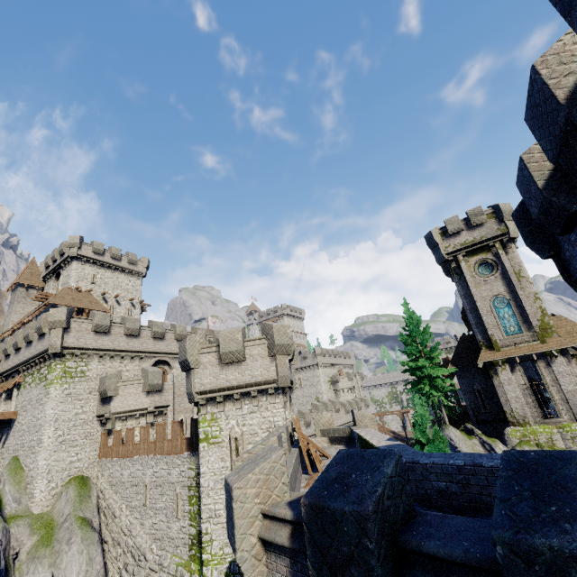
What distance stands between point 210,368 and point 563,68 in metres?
17.3

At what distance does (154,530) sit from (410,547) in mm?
22555

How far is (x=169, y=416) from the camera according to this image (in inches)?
1048

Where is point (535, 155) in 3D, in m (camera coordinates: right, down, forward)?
(5.70, -3.06, 6.65)

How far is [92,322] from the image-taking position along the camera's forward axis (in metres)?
27.6

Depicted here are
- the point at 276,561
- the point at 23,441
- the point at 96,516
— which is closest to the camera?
the point at 276,561

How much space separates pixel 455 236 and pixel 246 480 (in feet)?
105

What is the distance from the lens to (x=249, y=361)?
1691cm

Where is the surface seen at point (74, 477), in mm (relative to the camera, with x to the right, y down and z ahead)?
(-17175, 15150, 23141)

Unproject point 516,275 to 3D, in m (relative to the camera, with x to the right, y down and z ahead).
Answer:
(21.66, -1.24, 27.45)

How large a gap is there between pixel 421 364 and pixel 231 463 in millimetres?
20646

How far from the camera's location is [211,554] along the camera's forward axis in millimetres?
14195

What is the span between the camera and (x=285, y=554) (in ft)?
17.7

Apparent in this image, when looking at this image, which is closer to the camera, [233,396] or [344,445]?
[233,396]

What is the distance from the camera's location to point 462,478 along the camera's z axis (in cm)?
701

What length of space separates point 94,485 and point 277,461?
26.0 metres

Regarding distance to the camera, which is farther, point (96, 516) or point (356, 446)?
point (96, 516)

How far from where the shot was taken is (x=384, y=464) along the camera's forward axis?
4.65 m

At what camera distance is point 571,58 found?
4.49 meters

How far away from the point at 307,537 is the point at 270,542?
5.15 feet

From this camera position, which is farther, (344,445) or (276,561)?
(344,445)

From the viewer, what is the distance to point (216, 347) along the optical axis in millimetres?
17406

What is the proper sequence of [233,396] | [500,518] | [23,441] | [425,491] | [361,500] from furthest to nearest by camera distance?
[23,441]
[233,396]
[425,491]
[361,500]
[500,518]
